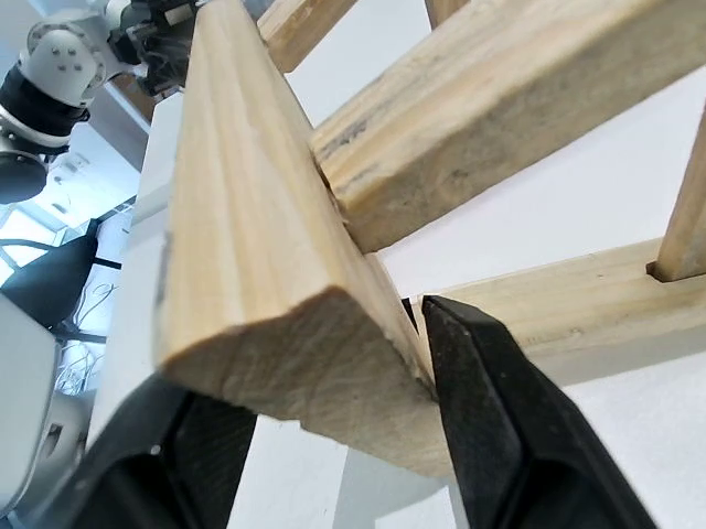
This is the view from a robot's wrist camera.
Relative to the camera, the surface at x=340, y=484 sits at a depth of 0.151 metres.
The distance from the camera to the surface at x=243, y=376 is 0.057 metres.
The estimated depth of the surface at x=320, y=377 from the camera is 0.063 metres.
